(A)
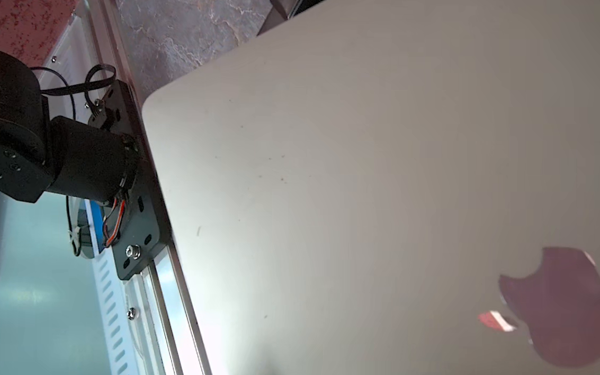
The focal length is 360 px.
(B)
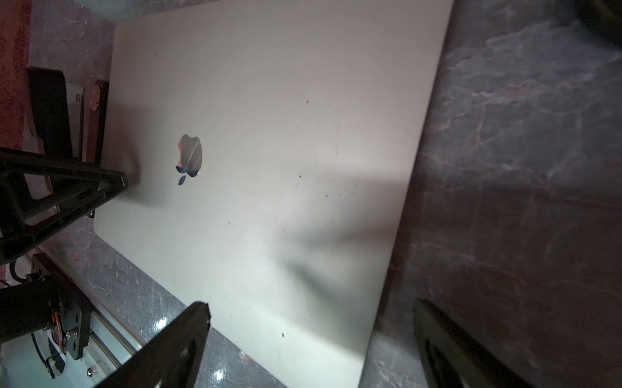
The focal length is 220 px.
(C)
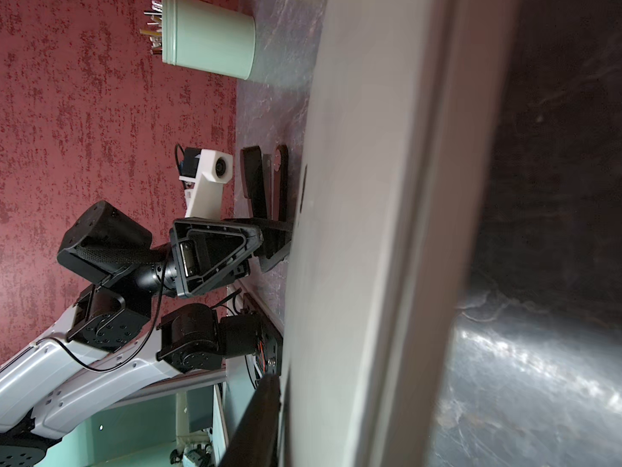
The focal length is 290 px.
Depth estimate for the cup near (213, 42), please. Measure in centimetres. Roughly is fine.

50 cm.

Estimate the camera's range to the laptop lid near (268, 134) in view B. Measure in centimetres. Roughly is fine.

13 cm.

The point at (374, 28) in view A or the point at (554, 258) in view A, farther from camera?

The point at (374, 28) in view A.

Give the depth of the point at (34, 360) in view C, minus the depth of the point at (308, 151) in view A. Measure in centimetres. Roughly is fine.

20 cm.

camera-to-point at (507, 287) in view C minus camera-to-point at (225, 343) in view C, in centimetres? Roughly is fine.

-30 cm.

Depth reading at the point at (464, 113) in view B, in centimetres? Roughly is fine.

10 cm.

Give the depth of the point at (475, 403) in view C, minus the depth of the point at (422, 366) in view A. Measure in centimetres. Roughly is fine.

7 cm.

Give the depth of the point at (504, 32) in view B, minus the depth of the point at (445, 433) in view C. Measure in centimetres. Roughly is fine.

-9 cm.

